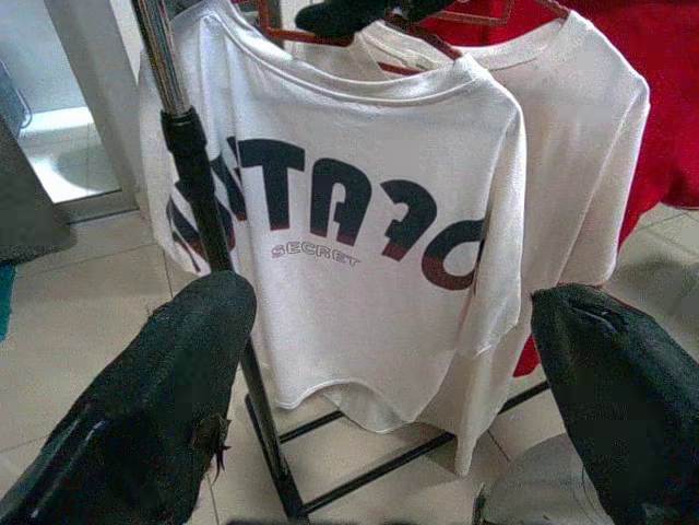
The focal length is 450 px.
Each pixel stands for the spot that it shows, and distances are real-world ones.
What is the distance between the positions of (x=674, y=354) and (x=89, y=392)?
89 millimetres

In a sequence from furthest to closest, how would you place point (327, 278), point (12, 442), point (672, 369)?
point (12, 442) → point (327, 278) → point (672, 369)

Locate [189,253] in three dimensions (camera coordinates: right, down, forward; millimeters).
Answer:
(-198, -13, 530)

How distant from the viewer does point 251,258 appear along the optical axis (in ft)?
1.793

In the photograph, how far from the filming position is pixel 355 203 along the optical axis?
46.5 cm

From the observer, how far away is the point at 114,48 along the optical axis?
40.19 inches

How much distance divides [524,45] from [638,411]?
0.405 meters

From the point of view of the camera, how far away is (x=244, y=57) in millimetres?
376

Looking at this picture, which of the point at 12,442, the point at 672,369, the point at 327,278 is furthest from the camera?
the point at 12,442

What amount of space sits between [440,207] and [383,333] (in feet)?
0.736

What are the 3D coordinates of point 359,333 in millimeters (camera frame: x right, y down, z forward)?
(7, 96, 615)

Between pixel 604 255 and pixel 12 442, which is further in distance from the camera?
pixel 12 442

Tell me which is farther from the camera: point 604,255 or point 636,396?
point 604,255

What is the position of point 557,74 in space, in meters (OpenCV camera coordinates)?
(0.182, -0.170, 0.397)

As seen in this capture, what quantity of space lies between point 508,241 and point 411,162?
119mm

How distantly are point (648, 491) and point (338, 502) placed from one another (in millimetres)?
858

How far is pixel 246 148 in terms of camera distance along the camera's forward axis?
44.0 cm

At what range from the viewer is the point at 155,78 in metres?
0.322

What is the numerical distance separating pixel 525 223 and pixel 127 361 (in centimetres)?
48.5

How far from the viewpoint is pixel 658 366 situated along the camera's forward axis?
6.7cm

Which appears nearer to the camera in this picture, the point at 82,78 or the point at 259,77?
the point at 259,77

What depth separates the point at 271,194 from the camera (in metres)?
0.480

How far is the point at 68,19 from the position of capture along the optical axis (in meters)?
0.964
